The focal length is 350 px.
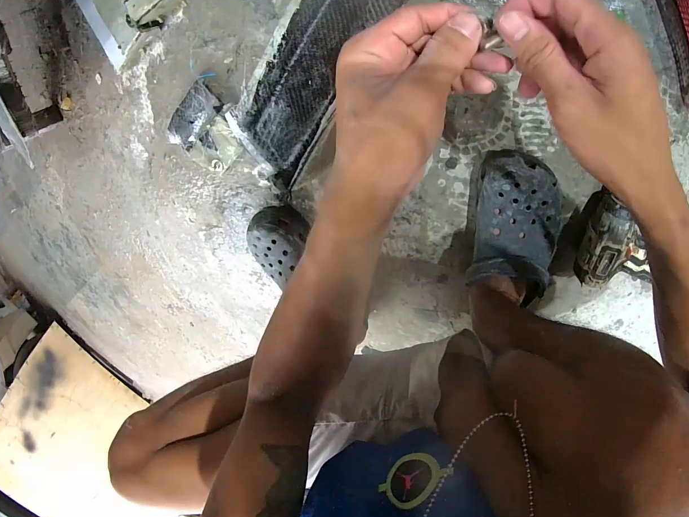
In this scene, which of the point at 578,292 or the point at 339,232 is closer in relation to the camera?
the point at 339,232

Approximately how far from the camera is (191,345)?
97.0cm

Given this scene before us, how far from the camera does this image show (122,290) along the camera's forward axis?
2.963 ft

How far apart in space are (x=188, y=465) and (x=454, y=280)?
0.46m

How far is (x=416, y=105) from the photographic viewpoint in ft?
0.50

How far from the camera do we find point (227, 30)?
0.35 m

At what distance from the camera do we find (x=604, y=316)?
0.47 metres

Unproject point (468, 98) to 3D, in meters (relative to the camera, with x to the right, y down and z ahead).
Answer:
(0.141, -0.183, 0.345)

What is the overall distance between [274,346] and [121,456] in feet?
0.89

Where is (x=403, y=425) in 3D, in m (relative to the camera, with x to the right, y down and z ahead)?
(0.069, 0.196, 0.368)

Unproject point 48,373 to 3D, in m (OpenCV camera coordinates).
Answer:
(-1.572, 0.599, 1.246)

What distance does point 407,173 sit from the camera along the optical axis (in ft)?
0.60

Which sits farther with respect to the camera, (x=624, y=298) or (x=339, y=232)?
(x=624, y=298)

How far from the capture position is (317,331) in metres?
0.26

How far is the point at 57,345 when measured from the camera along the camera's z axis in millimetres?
1289

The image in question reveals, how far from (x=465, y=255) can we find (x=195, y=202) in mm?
463

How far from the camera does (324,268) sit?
0.775 ft

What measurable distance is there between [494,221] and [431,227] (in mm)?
108

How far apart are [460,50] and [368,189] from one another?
0.305ft

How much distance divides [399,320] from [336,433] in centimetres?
27.6
